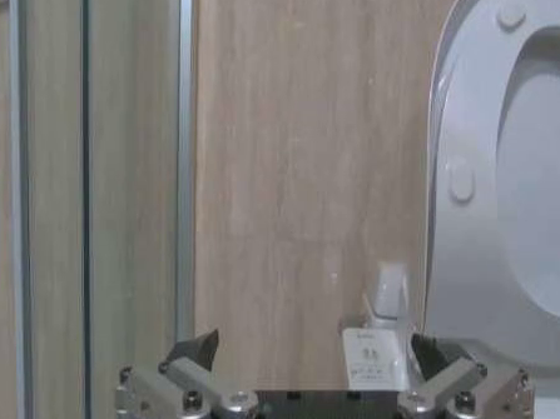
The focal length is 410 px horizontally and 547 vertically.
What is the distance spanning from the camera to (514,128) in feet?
1.951

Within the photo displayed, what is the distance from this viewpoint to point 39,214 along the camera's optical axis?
1.376 feet

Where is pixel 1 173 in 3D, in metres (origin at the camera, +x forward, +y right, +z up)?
(0.869, -0.569, 0.056)

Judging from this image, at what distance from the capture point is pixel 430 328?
1.728ft

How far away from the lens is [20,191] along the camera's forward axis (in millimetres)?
405

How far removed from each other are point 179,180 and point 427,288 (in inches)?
19.21

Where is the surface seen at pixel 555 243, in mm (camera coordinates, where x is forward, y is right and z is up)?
(586, 409, -38)

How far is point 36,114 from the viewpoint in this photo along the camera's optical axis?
1.418ft

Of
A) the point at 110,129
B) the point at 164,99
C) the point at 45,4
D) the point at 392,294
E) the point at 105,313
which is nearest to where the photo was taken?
the point at 45,4

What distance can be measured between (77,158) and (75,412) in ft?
0.660

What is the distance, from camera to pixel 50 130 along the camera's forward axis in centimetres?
44.1

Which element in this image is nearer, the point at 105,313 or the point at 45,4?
the point at 45,4

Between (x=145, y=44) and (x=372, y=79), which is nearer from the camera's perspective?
(x=145, y=44)

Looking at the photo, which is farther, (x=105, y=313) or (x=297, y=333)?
(x=297, y=333)

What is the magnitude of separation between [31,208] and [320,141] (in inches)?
22.18

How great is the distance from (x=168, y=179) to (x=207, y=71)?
19.9 cm

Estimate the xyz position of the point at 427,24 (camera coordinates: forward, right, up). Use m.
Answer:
(0.847, 0.310, 0.292)

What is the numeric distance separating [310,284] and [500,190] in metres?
0.398

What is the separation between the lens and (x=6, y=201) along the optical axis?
34.36 inches

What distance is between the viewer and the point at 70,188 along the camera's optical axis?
45.1cm

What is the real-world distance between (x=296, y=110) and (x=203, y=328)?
38.9 centimetres

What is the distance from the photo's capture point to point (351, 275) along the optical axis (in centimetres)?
85.4

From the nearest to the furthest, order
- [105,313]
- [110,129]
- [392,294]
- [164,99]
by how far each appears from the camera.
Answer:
[105,313] → [110,129] → [392,294] → [164,99]
